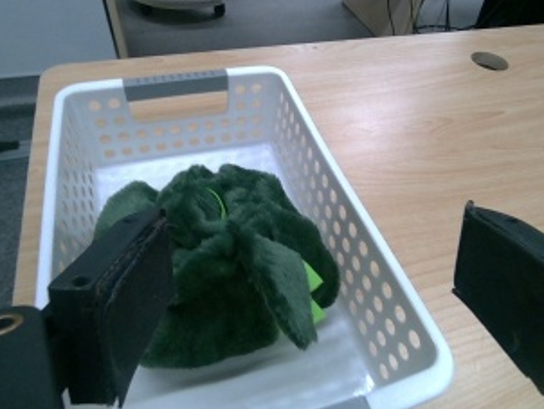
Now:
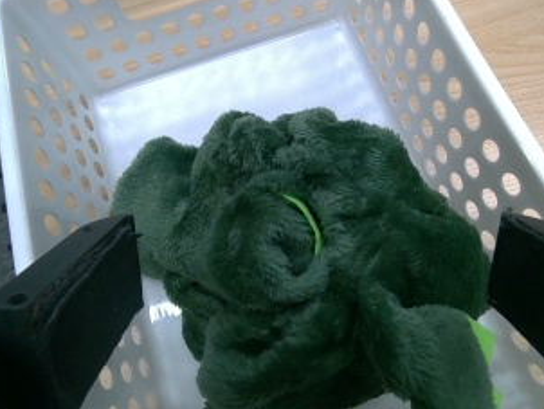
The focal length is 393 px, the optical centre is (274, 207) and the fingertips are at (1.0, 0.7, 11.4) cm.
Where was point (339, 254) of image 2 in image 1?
[233, 216]
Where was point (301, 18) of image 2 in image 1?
[242, 139]
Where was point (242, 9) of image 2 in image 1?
[205, 127]
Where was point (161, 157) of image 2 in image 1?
[139, 189]
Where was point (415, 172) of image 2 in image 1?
[282, 190]
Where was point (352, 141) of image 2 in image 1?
[250, 174]
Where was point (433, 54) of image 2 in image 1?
[308, 151]
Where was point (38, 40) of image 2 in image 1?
[77, 125]
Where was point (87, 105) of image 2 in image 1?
[92, 170]
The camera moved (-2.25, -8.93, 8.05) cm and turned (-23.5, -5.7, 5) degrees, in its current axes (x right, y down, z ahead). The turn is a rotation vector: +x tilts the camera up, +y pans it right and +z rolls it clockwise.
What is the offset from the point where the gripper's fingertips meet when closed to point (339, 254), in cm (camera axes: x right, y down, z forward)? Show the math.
Match in image 1: (233, 216)
Lens distortion: small
Corrected for the turn = (233, 216) rotated by (23.5, 5.7, -5) degrees = (265, 49)
Disparity in y = 49 − 254 = -205 px
Pixels from centre = 49 − 207 = -158 px
Depth = (focal length × move down − pixels from centre × move ahead) / disparity = (393 × (-8.93) − (-158) × 8.05) / (-205) = (-3509.49 − (-1271.9)) / (-205) = -2237.59 / (-205) = 10.9 cm
Right of the camera = (x − centre x) × depth / focal length = (339 − 274) × 10.9 / 393 = 1.8 cm
Down from the camera = (y − centre y) × depth / focal length = (254 − 207) × 10.9 / 393 = 1.3 cm
Offset = (right, down, depth) − fingertips = (1.8, 1.3, 10.9) − (1.0, 0.7, 11.4) = (0.8, 0.6, -0.5) cm
Between the fingers? yes
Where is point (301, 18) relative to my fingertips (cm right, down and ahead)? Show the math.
Match in image 1: (242, 139)
Lens distortion: small
Corrected for the turn = (242, 139) rotated by (23.5, 5.7, -5) degrees = (265, -48)
Disparity in y = -48 − 18 = -66 px
Pixels from centre = -48 − 207 = -255 px
Depth = (focal length × move down − pixels from centre × move ahead) / disparity = (393 × (-8.93) − (-255) × 8.05) / (-66) = (-3509.49 − (-2052.75)) / (-66) = -1456.74 / (-66) = 22.1 cm
Right of the camera = (x − centre x) × depth / focal length = (301 − 274) × 22.1 / 393 = 1.5 cm
Down from the camera = (y − centre y) × depth / focal length = (18 − 207) × 22.1 / 393 = -10.6 cm
Offset = (right, down, depth) − fingertips = (1.5, -10.6, 22.1) − (1.0, 0.7, 11.4) = (0.5, -11.3, 10.7) cm
Between the fingers? no
